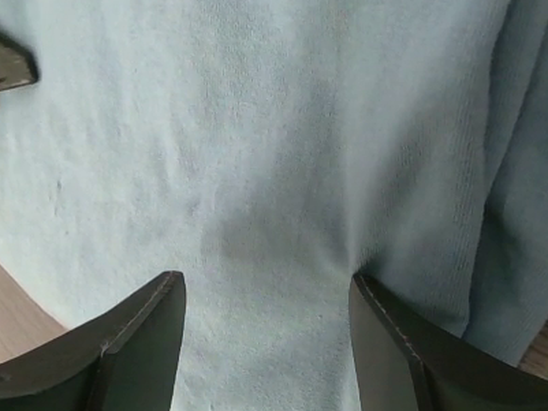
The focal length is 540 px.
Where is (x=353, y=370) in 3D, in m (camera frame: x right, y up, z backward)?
(0.023, -0.048, -0.153)

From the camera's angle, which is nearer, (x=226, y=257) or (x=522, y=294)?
(x=522, y=294)

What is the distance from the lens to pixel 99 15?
199 millimetres

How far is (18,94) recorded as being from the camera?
24.4 cm

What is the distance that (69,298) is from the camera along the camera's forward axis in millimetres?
245

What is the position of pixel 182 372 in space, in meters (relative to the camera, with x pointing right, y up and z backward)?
(-0.034, -0.062, -0.198)

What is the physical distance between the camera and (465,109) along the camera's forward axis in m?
0.113

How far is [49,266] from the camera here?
25.2cm

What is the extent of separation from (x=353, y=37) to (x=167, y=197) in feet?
0.292

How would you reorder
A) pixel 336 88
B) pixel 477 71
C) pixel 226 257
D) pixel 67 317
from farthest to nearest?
pixel 67 317 → pixel 226 257 → pixel 336 88 → pixel 477 71

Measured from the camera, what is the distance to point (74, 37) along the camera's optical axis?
0.211 m

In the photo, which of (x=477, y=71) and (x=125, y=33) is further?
(x=125, y=33)

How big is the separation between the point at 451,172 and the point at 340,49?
0.043m

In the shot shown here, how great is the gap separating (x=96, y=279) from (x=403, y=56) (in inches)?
6.39

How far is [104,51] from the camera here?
20.0cm

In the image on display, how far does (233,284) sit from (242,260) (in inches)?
0.40

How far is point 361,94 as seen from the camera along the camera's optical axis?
13.4 cm

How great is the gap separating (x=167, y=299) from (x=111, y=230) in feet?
0.324

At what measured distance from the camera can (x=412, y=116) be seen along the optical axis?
0.395ft

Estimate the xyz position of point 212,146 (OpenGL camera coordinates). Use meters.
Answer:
(-0.019, 0.019, -0.170)

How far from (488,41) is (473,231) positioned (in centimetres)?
4.0

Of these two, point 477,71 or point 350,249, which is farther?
point 350,249

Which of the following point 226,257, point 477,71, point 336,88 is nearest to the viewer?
point 477,71
